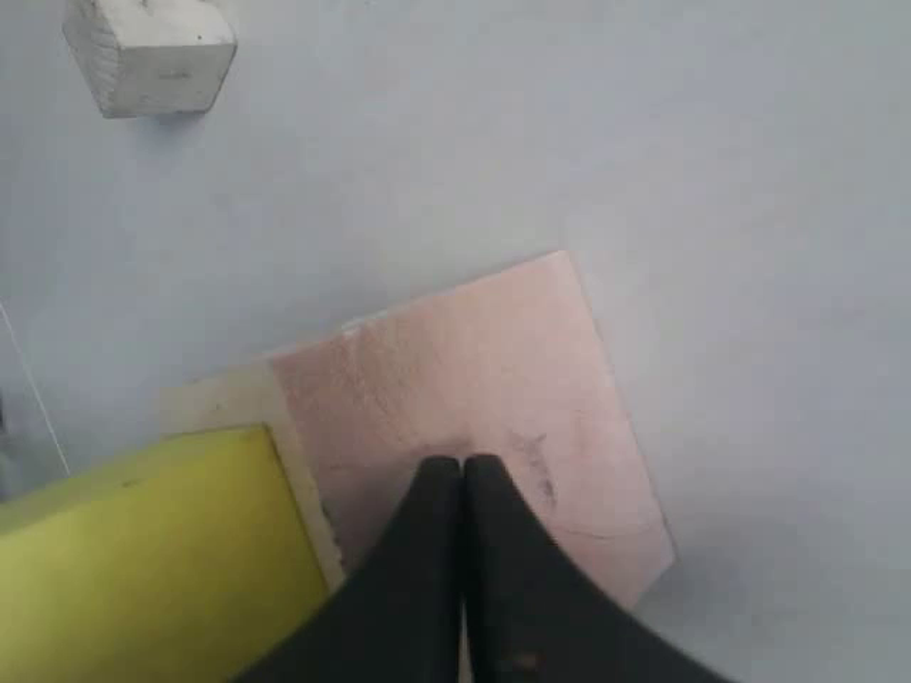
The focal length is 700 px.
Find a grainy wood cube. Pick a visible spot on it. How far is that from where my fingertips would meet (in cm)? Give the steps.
Where the fingertips would meet: pixel (462, 510), depth: about 12.0 cm
Grainy wood cube: pixel (153, 57), depth: about 23.1 cm
Forward = object depth - fingertip depth = 23.1 - 12.0 = 11.1 cm
Right of the fingertips: about -10.0 cm
Down from the fingertips: about -11.7 cm
Total distance = sqrt(forward^2 + right^2 + down^2) = sqrt(11.1^2 + (-10.0)^2 + (-11.7)^2) = 19.0 cm
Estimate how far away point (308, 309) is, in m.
0.263
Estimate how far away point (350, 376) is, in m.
0.125
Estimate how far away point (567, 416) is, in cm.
15.3
